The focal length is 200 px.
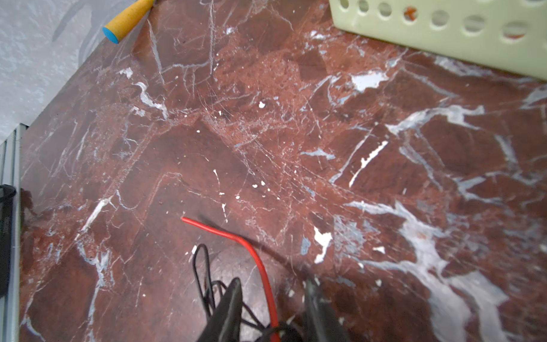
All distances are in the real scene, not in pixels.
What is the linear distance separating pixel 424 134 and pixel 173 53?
29.3 centimetres

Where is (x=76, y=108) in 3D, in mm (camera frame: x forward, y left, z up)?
(339, 335, 99)

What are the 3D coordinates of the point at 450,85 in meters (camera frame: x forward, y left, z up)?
(0.113, -0.097, 0.044)

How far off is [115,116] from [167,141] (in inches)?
5.17

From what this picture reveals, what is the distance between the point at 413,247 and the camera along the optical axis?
0.09m

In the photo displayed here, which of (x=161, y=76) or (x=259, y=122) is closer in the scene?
(x=259, y=122)

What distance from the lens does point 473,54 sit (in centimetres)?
10.5

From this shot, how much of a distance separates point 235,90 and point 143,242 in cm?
14.4

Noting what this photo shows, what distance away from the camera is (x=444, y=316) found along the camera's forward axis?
8.2 cm

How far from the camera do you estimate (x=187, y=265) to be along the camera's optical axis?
13.8cm

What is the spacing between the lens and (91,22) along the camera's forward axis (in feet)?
1.47

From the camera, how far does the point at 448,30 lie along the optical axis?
0.344ft

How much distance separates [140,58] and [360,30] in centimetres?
31.6

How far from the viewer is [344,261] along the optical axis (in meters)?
0.10

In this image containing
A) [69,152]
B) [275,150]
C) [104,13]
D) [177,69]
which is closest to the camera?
[275,150]

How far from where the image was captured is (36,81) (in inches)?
16.99

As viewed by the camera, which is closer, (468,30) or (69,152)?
(468,30)

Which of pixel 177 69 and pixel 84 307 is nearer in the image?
pixel 84 307

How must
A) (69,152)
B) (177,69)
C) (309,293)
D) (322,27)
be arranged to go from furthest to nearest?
(69,152)
(177,69)
(322,27)
(309,293)

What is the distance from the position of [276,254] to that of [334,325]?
0.05m

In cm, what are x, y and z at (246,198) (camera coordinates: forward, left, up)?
(13.9, 1.9, -1.8)

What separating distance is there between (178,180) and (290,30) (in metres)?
0.16

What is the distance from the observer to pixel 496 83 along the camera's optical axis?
0.10 metres
